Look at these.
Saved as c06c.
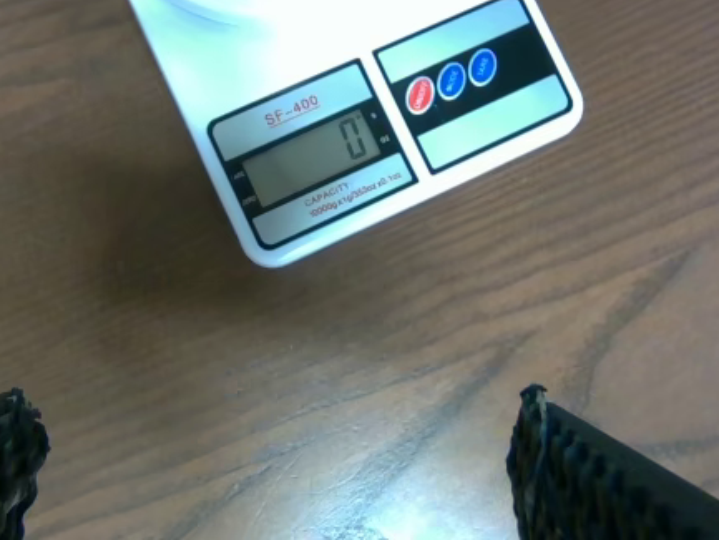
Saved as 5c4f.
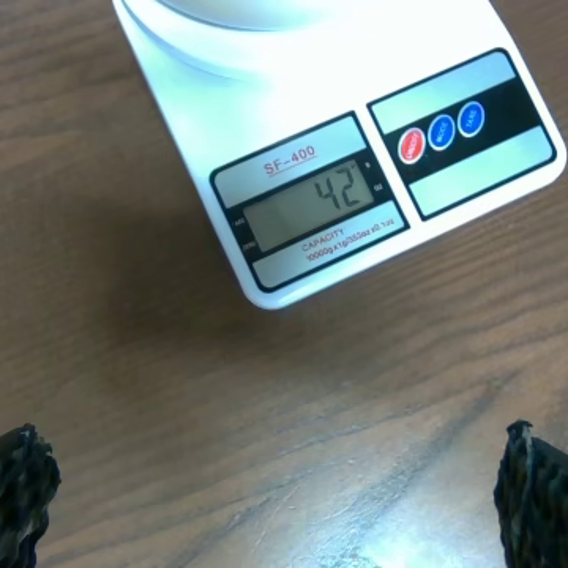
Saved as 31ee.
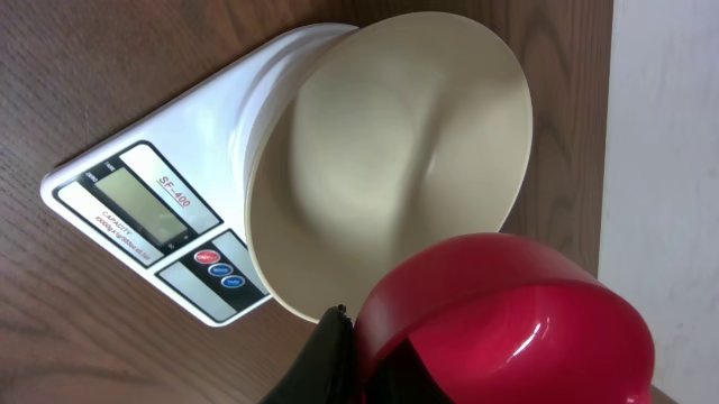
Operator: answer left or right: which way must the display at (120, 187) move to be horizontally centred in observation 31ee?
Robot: right
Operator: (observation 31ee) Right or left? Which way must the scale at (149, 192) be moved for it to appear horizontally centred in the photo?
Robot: right
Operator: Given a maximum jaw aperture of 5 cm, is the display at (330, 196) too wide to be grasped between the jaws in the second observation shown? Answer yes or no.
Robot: No.
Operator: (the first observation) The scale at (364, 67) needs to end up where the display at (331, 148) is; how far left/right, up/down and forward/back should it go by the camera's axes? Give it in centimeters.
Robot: left 1.4, down 3.3, back 0.3
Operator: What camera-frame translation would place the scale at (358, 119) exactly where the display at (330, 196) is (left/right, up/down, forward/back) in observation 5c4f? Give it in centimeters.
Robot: left 1.2, down 3.3, back 0.3
